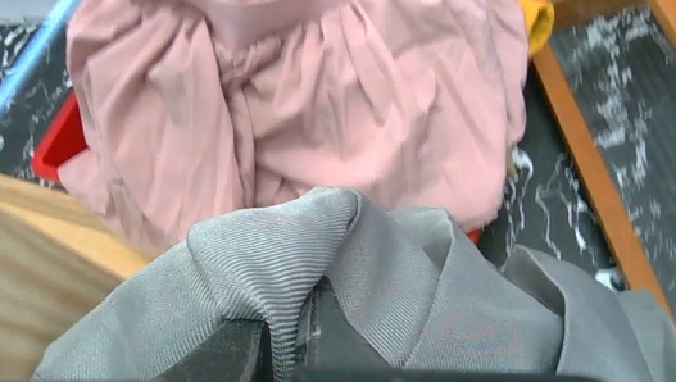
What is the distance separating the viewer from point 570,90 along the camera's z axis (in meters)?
0.506

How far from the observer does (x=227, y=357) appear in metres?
0.086

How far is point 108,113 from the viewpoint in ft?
1.297

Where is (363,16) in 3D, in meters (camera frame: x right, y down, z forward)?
(0.016, -0.115, 0.374)

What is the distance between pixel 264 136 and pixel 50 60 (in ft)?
1.628

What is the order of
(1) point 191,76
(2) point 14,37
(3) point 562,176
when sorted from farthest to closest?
(2) point 14,37 > (3) point 562,176 > (1) point 191,76

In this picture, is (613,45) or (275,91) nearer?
(275,91)

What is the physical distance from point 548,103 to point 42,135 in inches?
22.60

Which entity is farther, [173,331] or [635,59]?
[635,59]

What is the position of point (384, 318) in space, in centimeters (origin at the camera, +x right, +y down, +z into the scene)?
(1.0, 2.9, 12.5)

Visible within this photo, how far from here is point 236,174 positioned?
382 millimetres

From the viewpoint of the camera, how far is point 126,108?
0.401 meters

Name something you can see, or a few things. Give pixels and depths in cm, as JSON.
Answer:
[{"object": "pink garment", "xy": [291, 87], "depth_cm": 37.8}, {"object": "grey skirt", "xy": [395, 280], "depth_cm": 13.1}, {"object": "red bin", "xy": [64, 139], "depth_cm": 55.9}]

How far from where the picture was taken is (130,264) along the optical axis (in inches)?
21.39

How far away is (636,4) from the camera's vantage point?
1.815 feet

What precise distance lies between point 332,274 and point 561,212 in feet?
1.333

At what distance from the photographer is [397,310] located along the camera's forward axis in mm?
127

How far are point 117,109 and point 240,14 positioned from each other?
0.384 feet
